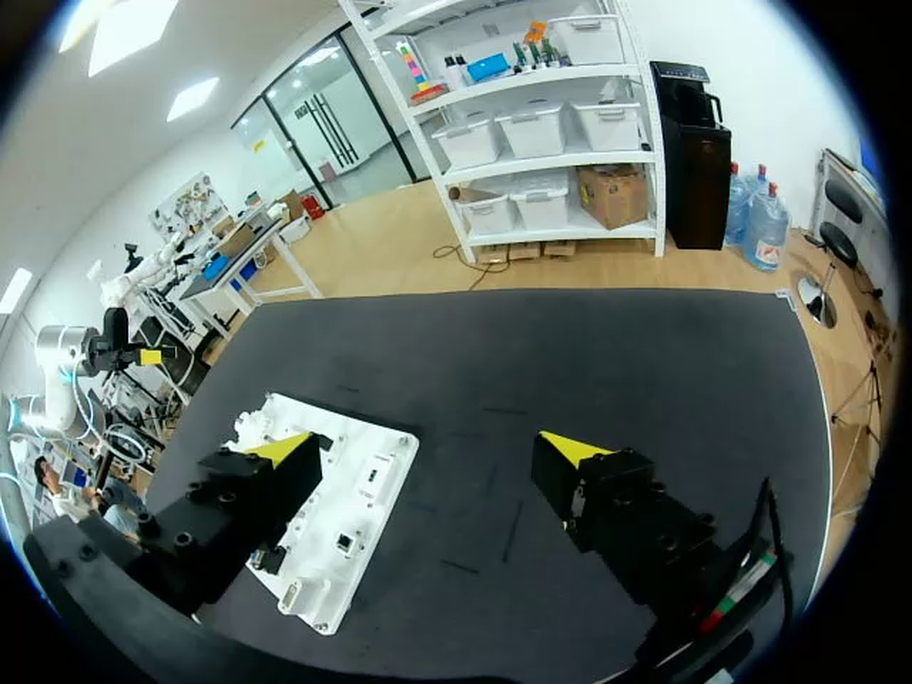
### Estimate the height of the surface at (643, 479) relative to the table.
18.0cm

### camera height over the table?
26.9cm

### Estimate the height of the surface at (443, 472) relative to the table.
0.0cm

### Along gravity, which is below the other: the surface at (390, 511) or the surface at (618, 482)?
the surface at (390, 511)

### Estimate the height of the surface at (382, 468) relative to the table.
2.5cm

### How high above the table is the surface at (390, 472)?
2.3cm

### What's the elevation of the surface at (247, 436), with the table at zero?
2.5cm

